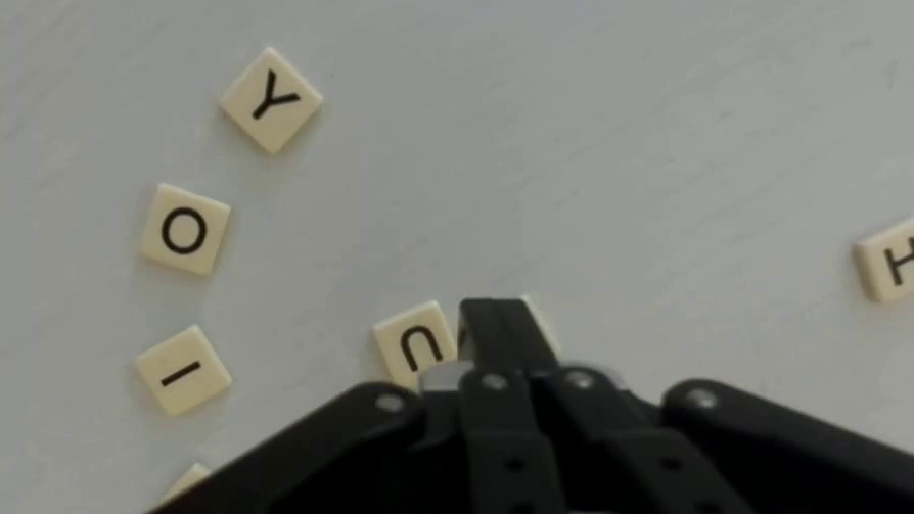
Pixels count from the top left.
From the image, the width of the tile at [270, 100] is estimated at 0.019 meters.
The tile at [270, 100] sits 0.179 meters from the camera.
